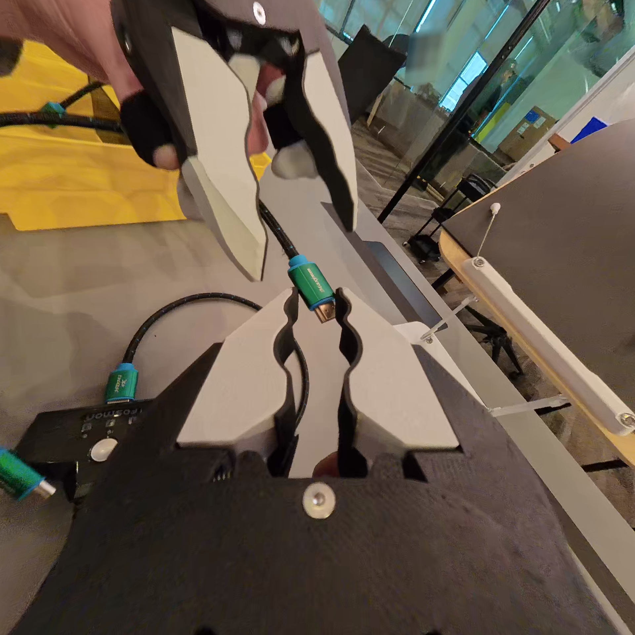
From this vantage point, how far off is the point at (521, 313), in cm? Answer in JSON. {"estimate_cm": 27.5}
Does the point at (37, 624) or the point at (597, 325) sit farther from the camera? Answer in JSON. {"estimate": "point at (597, 325)"}
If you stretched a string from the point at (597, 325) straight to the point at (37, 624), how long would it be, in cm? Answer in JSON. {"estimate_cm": 40.4}
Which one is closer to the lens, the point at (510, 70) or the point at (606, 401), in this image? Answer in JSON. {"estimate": "point at (606, 401)"}
